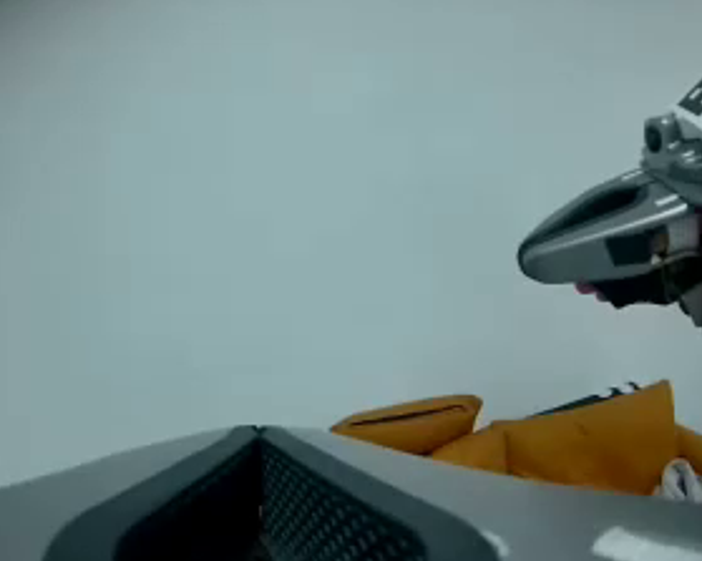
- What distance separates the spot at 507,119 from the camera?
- I'd say 1112 mm.
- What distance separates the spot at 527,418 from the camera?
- I'd say 923 mm.
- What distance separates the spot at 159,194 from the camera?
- I'd say 1068 mm.
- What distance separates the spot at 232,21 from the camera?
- I'd say 1061 mm.
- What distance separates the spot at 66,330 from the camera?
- I'd say 1063 mm.
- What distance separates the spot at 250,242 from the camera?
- I'd say 1084 mm.
